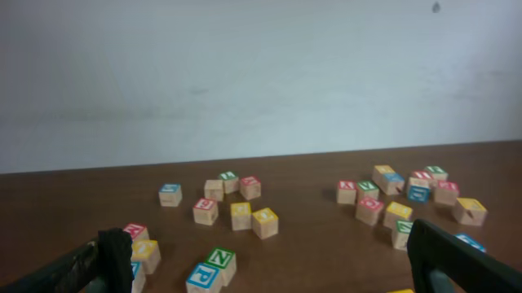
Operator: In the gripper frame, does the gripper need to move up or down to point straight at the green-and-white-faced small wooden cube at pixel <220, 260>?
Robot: It's down in the gripper's frame.
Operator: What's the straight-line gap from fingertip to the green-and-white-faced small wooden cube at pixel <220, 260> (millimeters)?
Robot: About 263 mm straight-line.
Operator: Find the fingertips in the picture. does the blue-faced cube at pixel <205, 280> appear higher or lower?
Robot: In the picture, the blue-faced cube at pixel <205, 280> appears lower than the fingertips.
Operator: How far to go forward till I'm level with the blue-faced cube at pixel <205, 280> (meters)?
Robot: 0.133 m in the pointing direction.
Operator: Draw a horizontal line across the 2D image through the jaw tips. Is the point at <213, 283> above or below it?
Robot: The point at <213, 283> appears below the jaw tips in the 2D image.
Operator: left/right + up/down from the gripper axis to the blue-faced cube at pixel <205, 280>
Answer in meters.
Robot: You'd move 0.063 m to the left and 0.199 m down.
